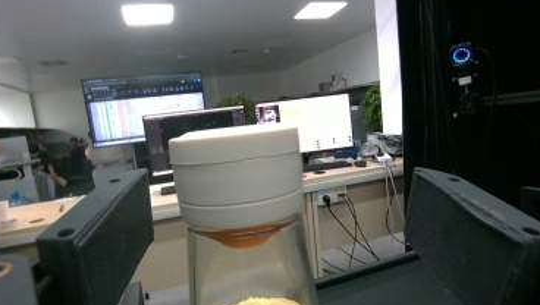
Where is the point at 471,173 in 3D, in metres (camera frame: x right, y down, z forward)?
(0.743, 0.080, 1.210)

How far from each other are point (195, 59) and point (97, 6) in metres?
1.960

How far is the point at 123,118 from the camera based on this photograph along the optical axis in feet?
13.906

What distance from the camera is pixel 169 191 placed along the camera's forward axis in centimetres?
152.9

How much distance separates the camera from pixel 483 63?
1107 millimetres

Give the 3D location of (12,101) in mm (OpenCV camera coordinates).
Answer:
(-3994, -787, 4718)

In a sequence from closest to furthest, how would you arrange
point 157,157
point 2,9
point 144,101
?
point 157,157
point 2,9
point 144,101

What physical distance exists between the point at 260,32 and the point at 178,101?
1530mm

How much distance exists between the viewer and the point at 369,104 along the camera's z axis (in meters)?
4.471

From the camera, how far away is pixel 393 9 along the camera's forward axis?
2.154 meters

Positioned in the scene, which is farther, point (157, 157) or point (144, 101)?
point (144, 101)

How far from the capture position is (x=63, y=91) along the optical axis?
511.3cm

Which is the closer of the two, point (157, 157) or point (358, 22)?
point (157, 157)

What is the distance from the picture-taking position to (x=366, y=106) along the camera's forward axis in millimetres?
4522

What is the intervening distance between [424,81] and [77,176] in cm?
501.2

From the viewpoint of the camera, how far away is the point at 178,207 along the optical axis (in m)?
1.296

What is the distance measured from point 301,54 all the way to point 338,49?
65.4 centimetres
